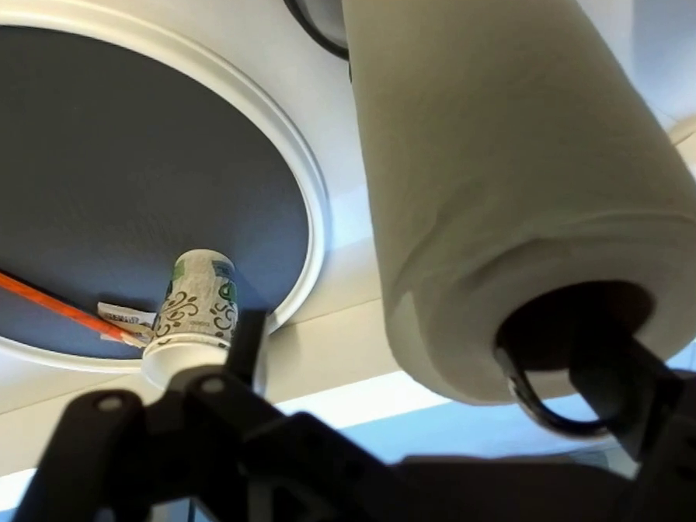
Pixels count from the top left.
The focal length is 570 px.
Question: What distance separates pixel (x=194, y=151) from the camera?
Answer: 468mm

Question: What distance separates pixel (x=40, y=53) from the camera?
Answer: 391mm

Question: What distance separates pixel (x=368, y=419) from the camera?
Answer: 691mm

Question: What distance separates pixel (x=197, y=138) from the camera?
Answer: 459mm

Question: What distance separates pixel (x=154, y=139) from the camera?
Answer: 455mm

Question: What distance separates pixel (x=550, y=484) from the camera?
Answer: 92mm

